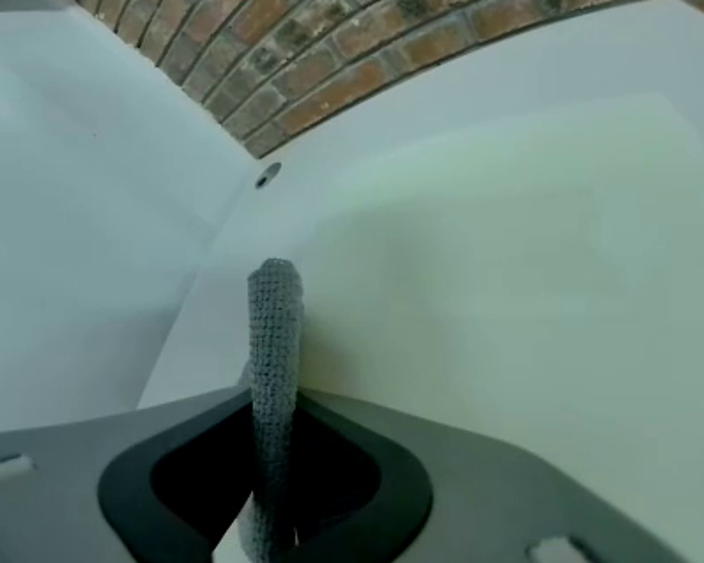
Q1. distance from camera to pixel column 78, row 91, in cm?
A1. 22.9 cm.

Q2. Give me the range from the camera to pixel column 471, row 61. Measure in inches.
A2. 11.6 in.

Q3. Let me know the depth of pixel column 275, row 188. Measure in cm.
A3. 41.6 cm.

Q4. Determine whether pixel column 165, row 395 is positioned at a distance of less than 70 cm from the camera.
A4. Yes.

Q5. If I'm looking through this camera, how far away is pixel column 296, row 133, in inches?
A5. 18.6 in.

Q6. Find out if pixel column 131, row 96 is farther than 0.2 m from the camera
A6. Yes.

